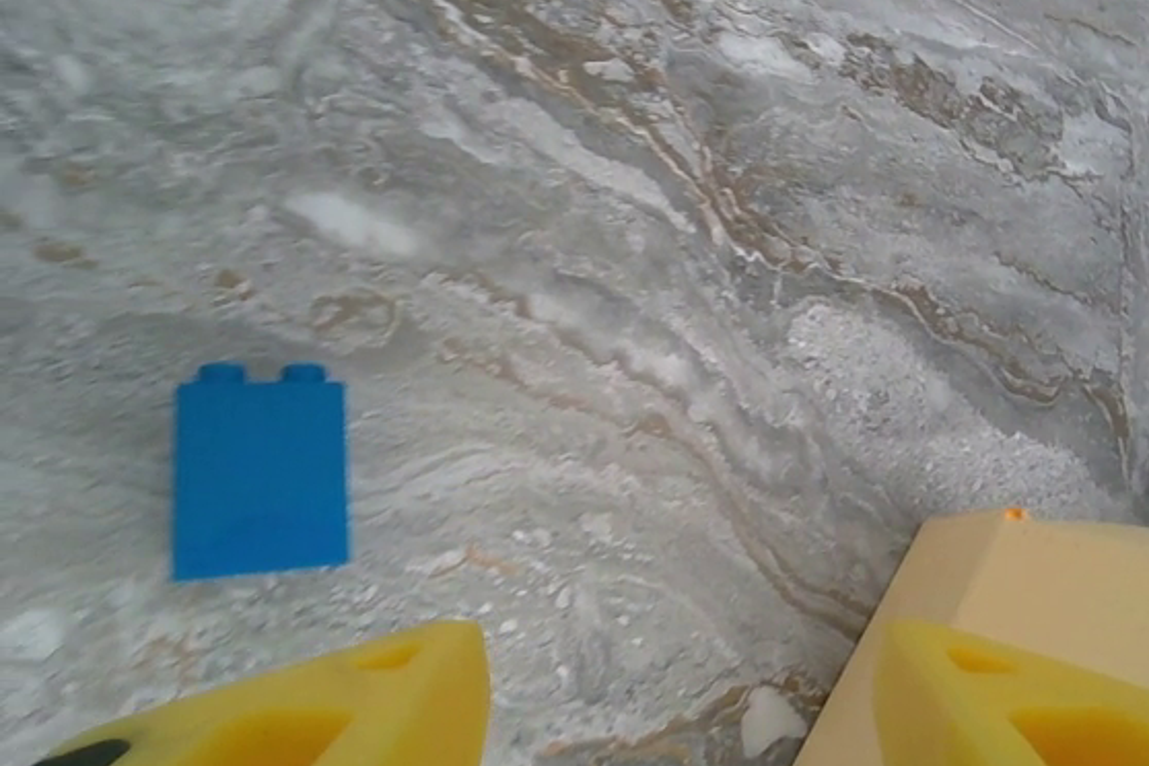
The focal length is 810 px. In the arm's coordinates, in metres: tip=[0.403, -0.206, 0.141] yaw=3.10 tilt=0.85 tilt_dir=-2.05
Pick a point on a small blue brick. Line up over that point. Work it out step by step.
Small blue brick: pixel (260, 472)
Where the gripper would land: (459, 637)
Error right in the picture ≈ -0.048 m
Error up in the picture ≈ 0.032 m
Picture right, in the arm's axes = (cos(yaw), sin(yaw)) = (cos(3.10), sin(3.10)) = (-0.999, 0.042)
Picture up, in the arm's axes = (-sin(yaw), cos(yaw)) = (-0.042, -0.999)
Move = error right · picture right + error up · picture up = -0.048 · (-0.999, 0.042) + 0.032 · (-0.042, -0.999) = (0.047, -0.034) m
New position = tip + move = (0.403, -0.206) + (0.047, -0.034) = (0.450, -0.240) m
Distance to move = √(0.047² + (-0.034)²) = 0.058 m
Lined up already (within 0.02 m)? 0.058 ≥ 0.02, so no
